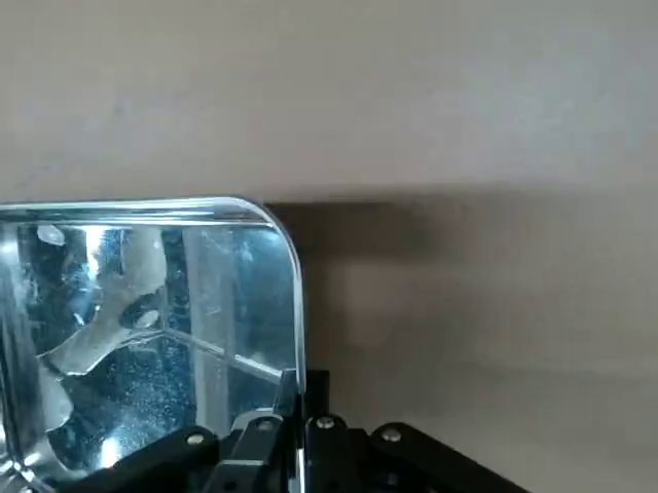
Taking the spot at [158, 466] as the reference, the spot at [89, 295] is farther away by 11.7 cm.
